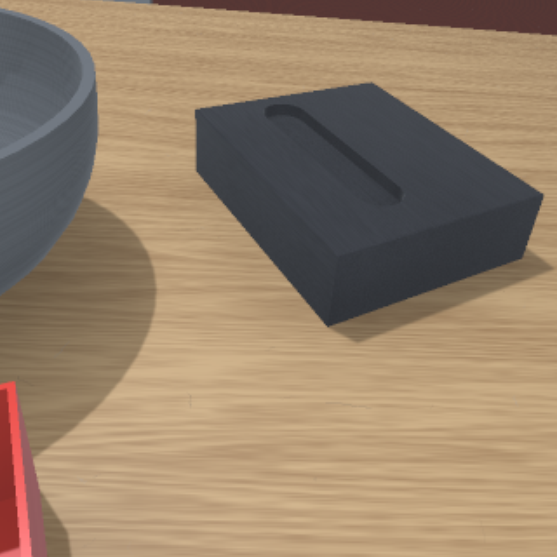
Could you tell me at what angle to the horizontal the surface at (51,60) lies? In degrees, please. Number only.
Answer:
87
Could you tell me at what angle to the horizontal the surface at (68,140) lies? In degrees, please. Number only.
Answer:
89
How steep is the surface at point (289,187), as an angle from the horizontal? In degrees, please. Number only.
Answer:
1
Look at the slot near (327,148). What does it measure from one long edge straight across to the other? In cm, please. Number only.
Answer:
2
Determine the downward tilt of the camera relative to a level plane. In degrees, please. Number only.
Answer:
39
